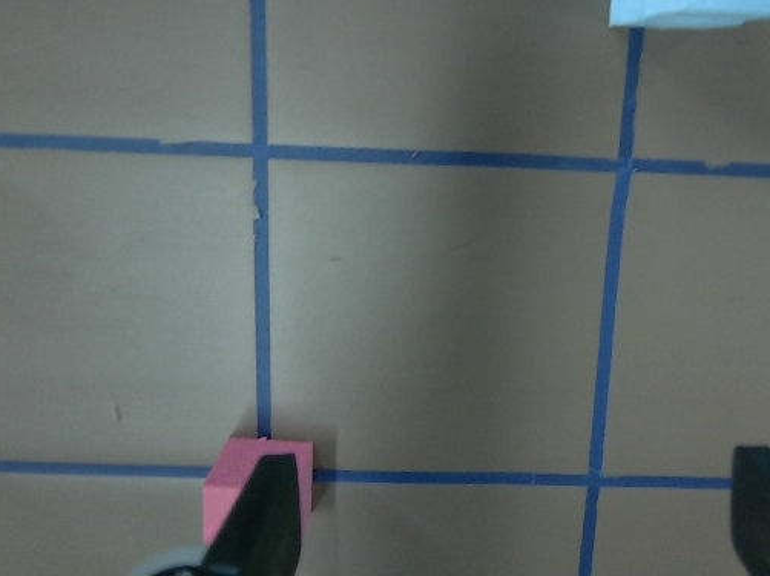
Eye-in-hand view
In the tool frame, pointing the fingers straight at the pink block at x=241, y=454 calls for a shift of 16 cm to the left and 15 cm down.
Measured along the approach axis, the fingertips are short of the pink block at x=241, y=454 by 31 cm.
